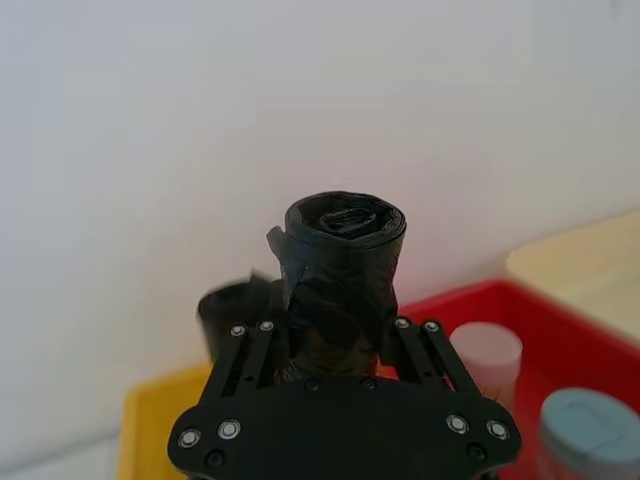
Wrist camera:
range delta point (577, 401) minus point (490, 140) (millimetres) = -153
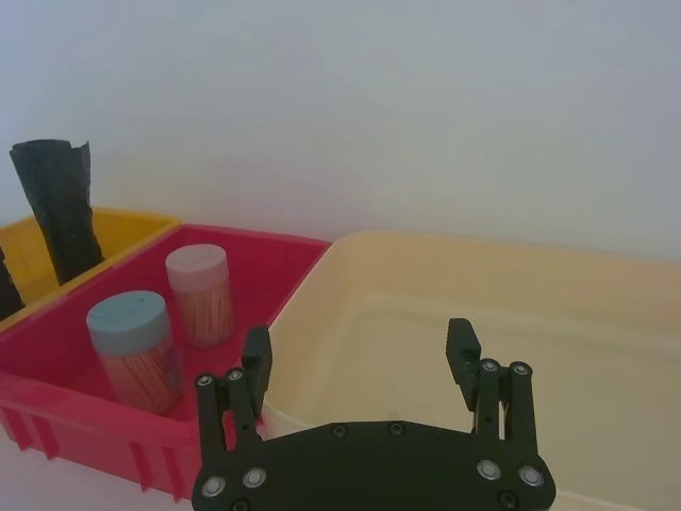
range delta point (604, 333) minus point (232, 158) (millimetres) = -64
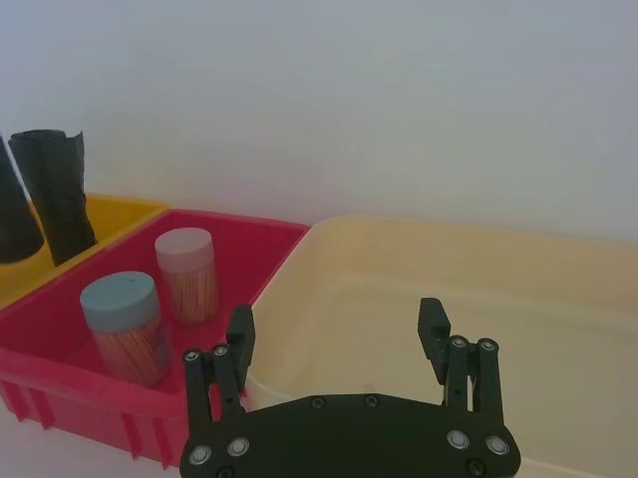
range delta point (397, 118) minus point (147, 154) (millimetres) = -106
